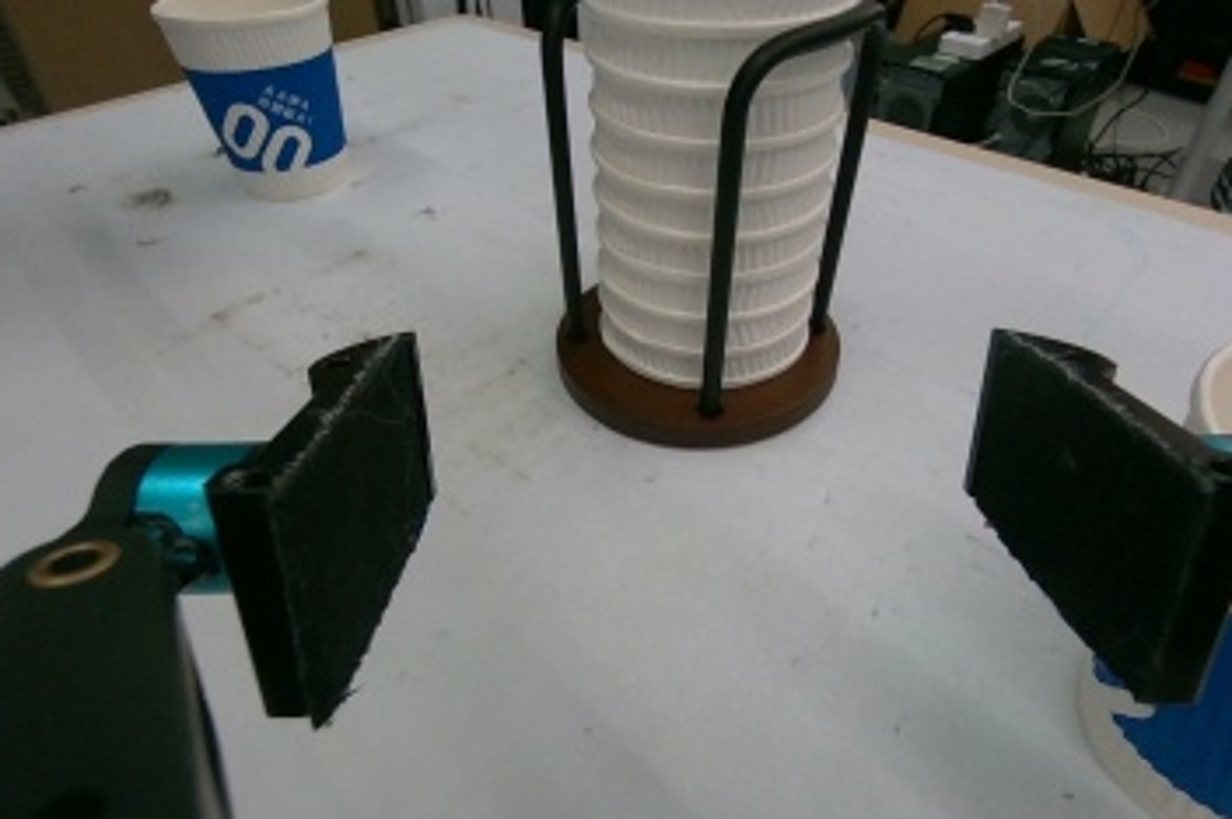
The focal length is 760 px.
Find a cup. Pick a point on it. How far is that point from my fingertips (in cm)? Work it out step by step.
Where the fingertips would meet: pixel (700, 477), depth ≈ 11.2 cm
Cup: pixel (250, 43), depth ≈ 35.0 cm
Forward = object depth − fingertip depth = 35.0 − 11.2 = 23.8 cm
Right of the fingertips ≈ -19.0 cm
Down from the fingertips ≈ -18.4 cm
Straight-line distance = √(forward² + right² + down²) = √(23.8² + (-19.0)² + (-18.4)²) = 35.6 cm
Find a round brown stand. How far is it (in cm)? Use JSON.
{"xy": [649, 411], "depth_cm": 25.4}
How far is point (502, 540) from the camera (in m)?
0.227
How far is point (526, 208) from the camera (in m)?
0.394
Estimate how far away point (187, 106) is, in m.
0.518
